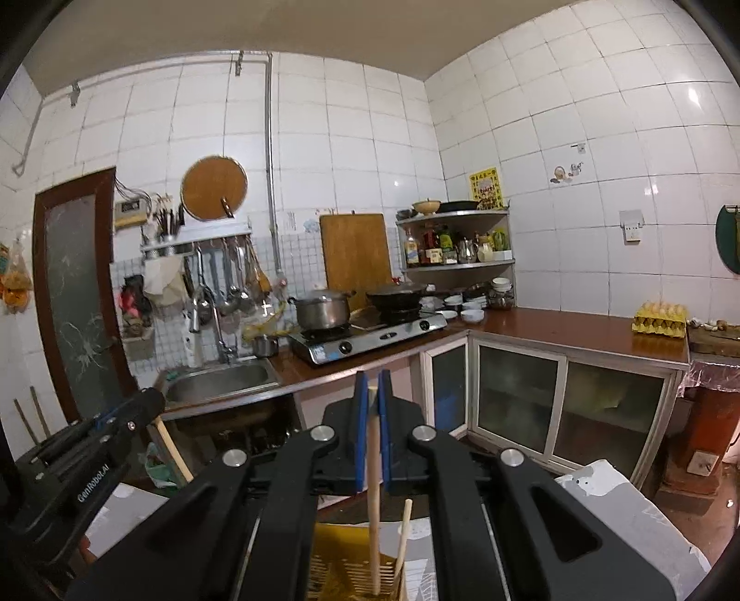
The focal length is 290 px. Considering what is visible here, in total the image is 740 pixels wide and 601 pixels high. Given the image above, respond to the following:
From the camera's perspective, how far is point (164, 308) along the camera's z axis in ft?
3.85

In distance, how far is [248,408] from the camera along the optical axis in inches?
37.71

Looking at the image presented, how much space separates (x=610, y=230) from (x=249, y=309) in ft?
6.43

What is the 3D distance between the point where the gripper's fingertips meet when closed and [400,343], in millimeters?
1160

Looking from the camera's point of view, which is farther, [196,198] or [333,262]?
[333,262]

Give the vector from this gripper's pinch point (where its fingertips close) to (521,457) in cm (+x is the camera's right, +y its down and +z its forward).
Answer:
(4.0, 0.5, -6.8)

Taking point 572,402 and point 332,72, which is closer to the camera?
point 572,402

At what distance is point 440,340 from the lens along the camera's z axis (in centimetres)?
130.8

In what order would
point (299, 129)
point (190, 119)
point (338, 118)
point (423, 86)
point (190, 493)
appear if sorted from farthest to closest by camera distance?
1. point (423, 86)
2. point (338, 118)
3. point (299, 129)
4. point (190, 119)
5. point (190, 493)

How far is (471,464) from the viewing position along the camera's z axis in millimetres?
63

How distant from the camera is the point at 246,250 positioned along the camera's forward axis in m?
1.34

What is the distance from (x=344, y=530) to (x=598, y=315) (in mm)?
1645

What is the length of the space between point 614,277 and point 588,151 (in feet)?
2.33

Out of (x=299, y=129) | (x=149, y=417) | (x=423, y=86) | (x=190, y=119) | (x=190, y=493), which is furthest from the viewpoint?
(x=423, y=86)

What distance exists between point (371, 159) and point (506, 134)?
3.065 ft

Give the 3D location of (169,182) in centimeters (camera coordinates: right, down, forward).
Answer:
(-106.1, -63.9, 112.3)

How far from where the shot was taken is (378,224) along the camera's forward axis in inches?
69.01

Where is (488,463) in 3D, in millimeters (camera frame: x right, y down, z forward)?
(33, 45, 67)

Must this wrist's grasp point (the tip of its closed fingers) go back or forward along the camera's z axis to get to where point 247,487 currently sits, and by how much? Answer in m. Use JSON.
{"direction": "back", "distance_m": 0.072}

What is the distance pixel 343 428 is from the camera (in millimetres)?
84

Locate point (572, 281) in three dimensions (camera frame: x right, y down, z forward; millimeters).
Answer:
(1170, -127, 1350)

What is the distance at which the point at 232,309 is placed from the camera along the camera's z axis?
1.26 metres

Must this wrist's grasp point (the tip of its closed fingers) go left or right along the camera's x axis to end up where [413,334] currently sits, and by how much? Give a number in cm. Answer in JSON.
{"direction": "right", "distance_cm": 19.6}

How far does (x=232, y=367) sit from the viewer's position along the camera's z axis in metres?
1.19

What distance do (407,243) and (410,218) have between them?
0.17 meters

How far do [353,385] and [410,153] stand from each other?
166.9 cm

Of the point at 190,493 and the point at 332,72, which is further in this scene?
the point at 332,72
